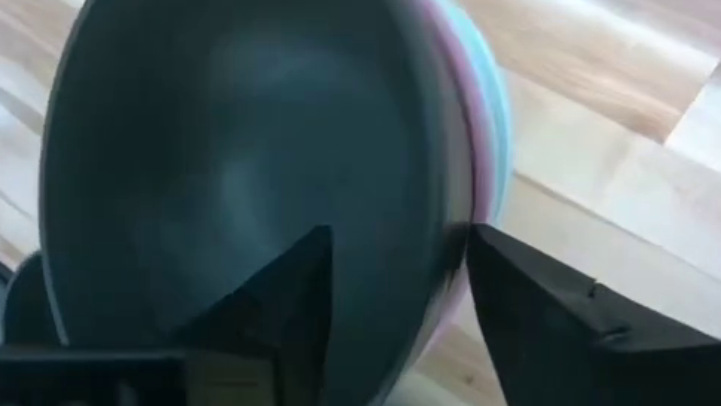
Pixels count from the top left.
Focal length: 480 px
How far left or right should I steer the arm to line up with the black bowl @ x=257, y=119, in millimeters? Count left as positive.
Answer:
+44
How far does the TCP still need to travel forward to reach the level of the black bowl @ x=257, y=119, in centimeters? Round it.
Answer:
7
